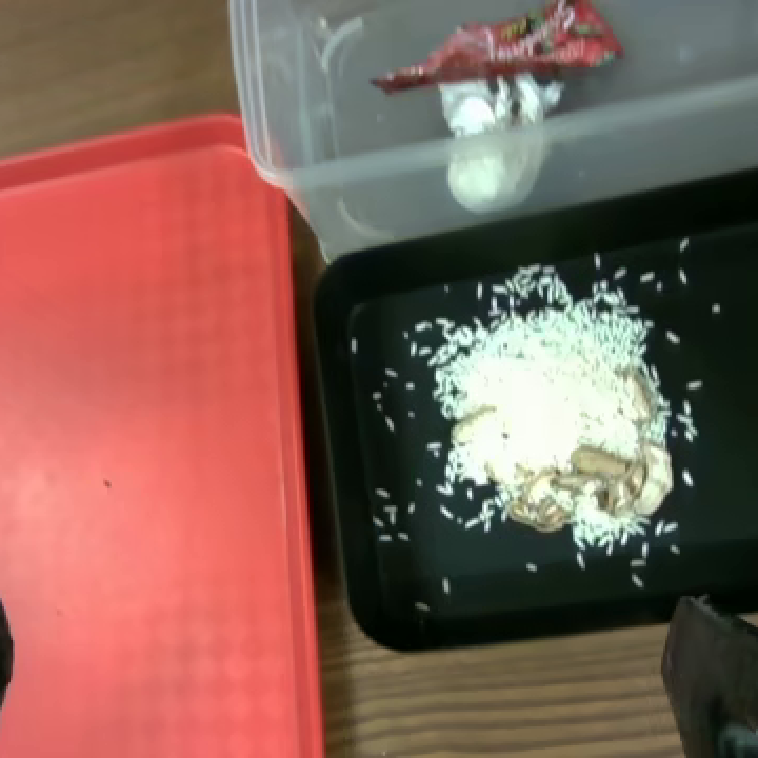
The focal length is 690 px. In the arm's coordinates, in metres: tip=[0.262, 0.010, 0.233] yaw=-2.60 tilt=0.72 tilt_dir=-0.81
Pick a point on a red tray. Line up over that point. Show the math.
Red tray: at (60, 449)
Spot straight below the gripper: (435, 586)
Gap right in the picture ≈ -0.209 m
Gap up in the picture ≈ 0.071 m
Picture right, in the arm's axes = (cos(yaw), sin(yaw)) = (cos(-2.60), sin(-2.60)) = (-0.857, -0.516)
Picture up, in the arm's axes = (-sin(yaw), cos(yaw)) = (0.516, -0.857)
Move = gap right × picture right + gap up × picture up = -0.209 × (-0.857, -0.516) + 0.071 × (0.516, -0.857) = (0.216, 0.047) m
Target = tip + move = (0.262, 0.010) + (0.216, 0.047) = (0.478, 0.057) m
Distance to move = √(0.216² + 0.047²) = 0.221 m
Lined up before moving (within 0.02 m)? 0.221 ≥ 0.02, so no
